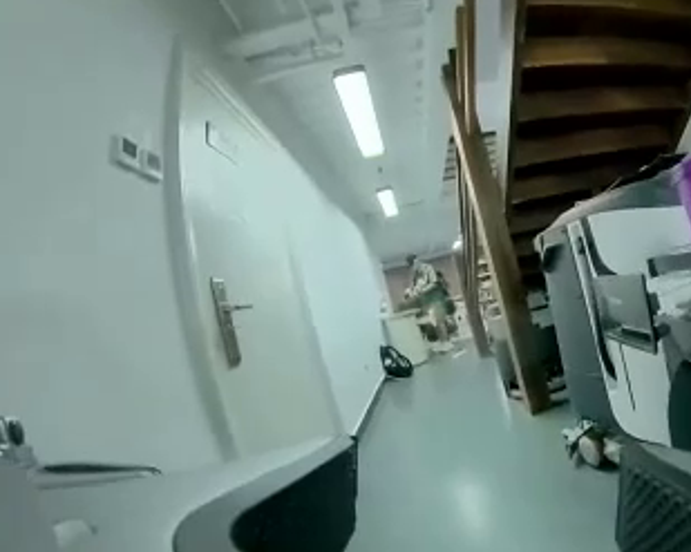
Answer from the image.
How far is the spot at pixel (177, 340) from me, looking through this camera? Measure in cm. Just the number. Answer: 113.4
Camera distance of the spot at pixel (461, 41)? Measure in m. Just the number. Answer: 1.599
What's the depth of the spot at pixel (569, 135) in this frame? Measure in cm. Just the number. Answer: 153.4
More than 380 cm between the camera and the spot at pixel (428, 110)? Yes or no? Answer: no
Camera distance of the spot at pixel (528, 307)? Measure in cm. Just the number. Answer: 175.5
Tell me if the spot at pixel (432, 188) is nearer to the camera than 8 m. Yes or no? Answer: yes
